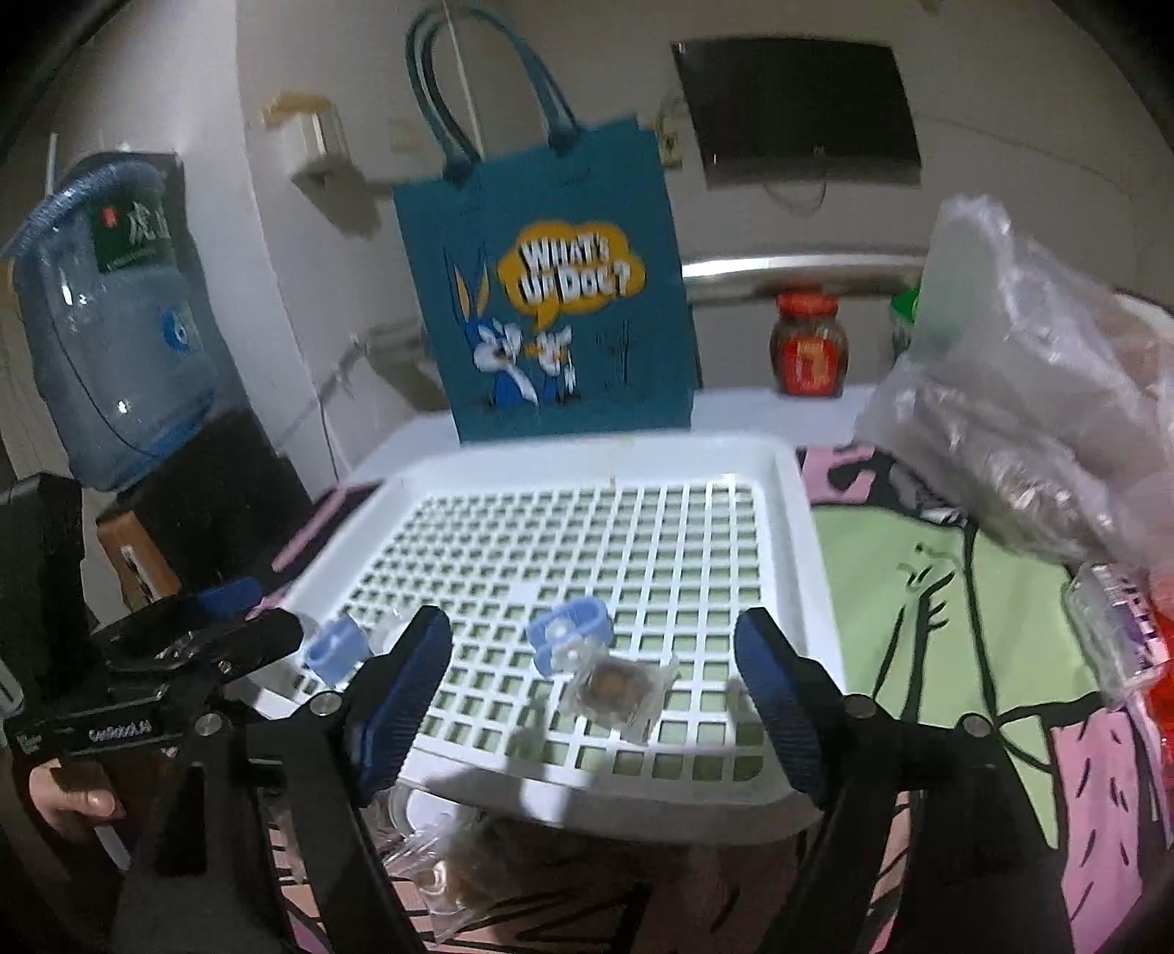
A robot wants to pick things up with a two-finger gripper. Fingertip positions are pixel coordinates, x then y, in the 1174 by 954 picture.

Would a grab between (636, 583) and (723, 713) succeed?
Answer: No

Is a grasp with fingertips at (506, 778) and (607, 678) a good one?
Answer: No

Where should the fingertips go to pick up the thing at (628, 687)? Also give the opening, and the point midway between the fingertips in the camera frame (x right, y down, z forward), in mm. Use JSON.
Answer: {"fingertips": [[524, 637], [687, 707]], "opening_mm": 90, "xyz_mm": [3, 80, 191]}

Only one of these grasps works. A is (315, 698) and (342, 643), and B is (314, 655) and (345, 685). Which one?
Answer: B

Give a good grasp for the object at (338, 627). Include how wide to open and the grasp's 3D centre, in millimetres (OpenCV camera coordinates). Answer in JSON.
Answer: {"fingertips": [[294, 684], [391, 620]], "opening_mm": 76, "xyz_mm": [-147, 95, 225]}

